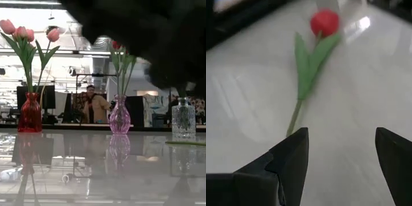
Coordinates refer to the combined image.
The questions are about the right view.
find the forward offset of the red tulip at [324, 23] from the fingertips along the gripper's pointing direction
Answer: 0.157 metres
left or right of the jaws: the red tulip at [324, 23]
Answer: left
